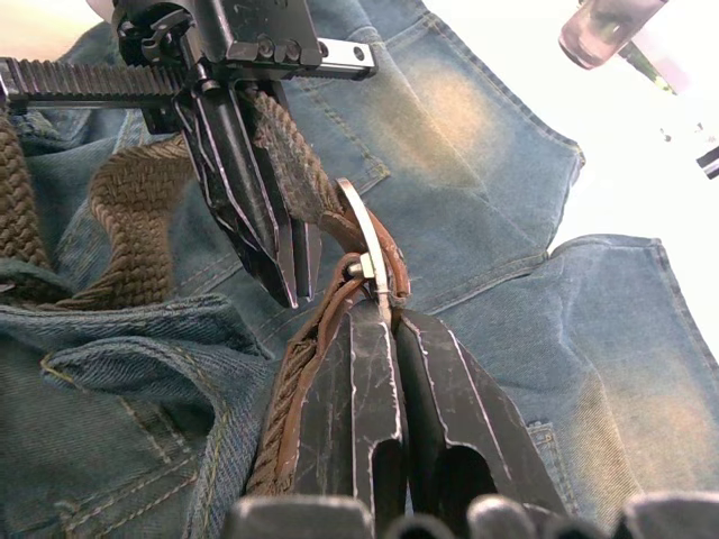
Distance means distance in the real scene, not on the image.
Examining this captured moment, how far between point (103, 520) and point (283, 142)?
13.1cm

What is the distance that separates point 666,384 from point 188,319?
305 millimetres

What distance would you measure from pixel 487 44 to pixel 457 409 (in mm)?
428

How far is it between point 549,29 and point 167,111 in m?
0.491

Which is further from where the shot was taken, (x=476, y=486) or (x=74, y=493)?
(x=74, y=493)

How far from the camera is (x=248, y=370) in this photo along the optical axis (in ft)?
0.460

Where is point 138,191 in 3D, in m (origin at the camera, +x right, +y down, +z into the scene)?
(-0.082, -0.028, 0.162)

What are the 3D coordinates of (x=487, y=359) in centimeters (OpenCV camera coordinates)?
(6.8, 4.9, 23.7)

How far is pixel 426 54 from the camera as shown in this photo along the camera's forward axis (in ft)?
1.133

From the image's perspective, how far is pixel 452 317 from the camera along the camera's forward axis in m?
0.242

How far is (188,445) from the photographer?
0.154 meters

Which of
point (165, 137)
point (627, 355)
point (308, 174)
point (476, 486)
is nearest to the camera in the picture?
point (476, 486)

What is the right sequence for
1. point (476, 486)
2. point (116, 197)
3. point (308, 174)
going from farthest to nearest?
point (116, 197)
point (308, 174)
point (476, 486)

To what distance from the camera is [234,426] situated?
5.11 inches

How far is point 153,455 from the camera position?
149 millimetres

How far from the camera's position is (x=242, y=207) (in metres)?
0.144

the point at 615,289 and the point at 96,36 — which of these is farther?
the point at 615,289

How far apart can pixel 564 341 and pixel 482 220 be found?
0.291 feet

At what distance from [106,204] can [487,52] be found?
367 mm

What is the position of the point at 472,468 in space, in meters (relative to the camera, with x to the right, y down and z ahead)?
(0.015, 0.028, 0.060)

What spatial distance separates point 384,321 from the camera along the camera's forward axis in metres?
0.086

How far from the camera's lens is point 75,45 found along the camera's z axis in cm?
21.9

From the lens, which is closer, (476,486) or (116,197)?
(476,486)
